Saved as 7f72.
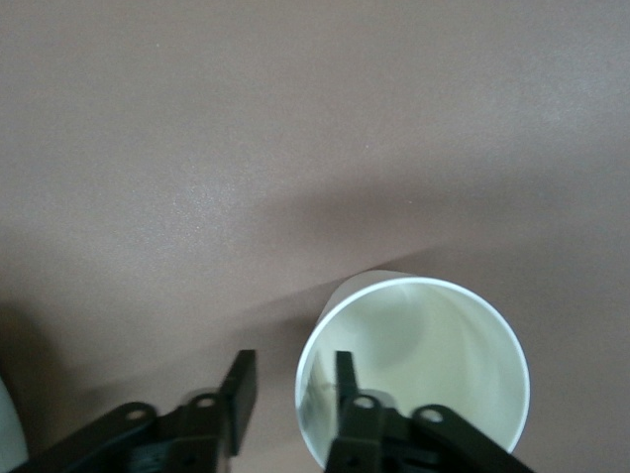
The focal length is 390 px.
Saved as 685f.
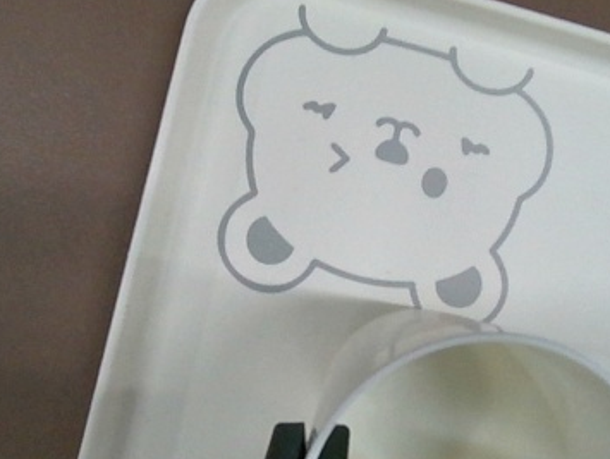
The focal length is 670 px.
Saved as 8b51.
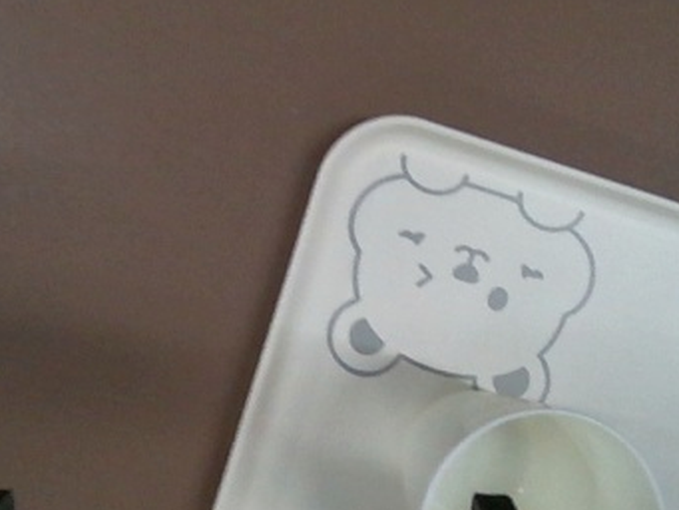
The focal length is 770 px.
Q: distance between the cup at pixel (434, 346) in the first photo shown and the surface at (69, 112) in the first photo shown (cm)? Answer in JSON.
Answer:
{"estimate_cm": 22.5}
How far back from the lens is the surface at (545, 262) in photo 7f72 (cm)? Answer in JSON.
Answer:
{"estimate_cm": 20.3}
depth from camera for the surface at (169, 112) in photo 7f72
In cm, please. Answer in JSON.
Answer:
{"estimate_cm": 20.1}
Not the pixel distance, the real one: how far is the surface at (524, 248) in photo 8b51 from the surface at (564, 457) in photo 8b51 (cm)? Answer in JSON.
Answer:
{"estimate_cm": 8.6}
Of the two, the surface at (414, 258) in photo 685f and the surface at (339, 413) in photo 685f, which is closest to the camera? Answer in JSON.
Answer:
{"estimate": "surface at (339, 413) in photo 685f"}
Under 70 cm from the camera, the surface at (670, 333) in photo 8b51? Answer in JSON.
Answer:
{"estimate": true}
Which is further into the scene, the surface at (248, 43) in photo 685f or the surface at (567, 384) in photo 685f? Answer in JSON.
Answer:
{"estimate": "surface at (248, 43) in photo 685f"}
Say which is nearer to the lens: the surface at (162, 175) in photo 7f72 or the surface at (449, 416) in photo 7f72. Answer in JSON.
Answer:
{"estimate": "surface at (449, 416) in photo 7f72"}
